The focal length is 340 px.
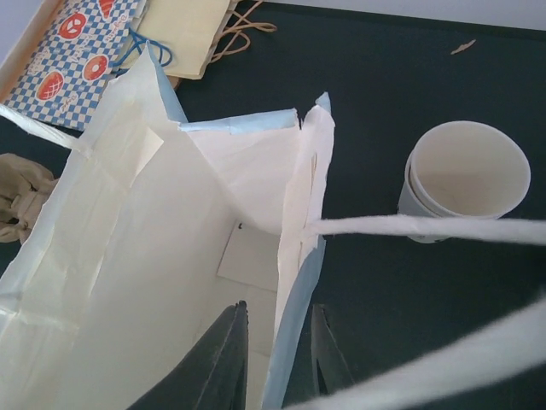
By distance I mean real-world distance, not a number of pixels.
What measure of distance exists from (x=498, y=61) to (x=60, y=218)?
533 millimetres

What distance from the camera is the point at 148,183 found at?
192 millimetres

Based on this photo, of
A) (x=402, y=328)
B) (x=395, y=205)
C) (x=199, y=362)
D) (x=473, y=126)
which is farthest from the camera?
(x=395, y=205)

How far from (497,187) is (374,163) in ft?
0.497

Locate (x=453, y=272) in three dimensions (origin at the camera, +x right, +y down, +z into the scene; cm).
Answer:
(19.6, 7.1, 35.4)

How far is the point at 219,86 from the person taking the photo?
494 millimetres

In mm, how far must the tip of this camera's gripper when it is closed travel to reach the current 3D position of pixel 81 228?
113

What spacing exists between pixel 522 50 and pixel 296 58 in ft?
0.993

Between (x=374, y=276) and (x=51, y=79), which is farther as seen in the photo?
(x=51, y=79)

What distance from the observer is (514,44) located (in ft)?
1.464

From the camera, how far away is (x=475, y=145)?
28.6 cm

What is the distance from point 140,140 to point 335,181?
280mm

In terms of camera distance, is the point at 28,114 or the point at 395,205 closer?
the point at 395,205

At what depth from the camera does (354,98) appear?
17.78 inches

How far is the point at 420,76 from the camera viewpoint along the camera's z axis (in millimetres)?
449

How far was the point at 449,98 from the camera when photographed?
431 millimetres

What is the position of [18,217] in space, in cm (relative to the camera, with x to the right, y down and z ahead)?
(-31.3, 1.4, 41.1)

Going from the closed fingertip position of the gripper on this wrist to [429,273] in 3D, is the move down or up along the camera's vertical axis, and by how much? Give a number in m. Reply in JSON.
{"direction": "down", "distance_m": 0.040}

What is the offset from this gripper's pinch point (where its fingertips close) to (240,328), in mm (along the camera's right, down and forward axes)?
(-10, -3, -13)

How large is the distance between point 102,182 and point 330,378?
142mm

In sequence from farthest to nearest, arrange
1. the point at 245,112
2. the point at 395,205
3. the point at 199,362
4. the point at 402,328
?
the point at 245,112
the point at 395,205
the point at 402,328
the point at 199,362

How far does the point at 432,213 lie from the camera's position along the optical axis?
271 mm

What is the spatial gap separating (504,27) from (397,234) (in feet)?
1.167

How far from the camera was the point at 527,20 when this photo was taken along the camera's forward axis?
461mm

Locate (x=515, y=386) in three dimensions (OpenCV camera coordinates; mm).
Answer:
(231, 169, 310)

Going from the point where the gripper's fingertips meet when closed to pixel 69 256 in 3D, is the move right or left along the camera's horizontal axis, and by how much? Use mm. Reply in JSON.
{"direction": "left", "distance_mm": 95}

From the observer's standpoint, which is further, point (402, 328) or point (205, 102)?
point (205, 102)
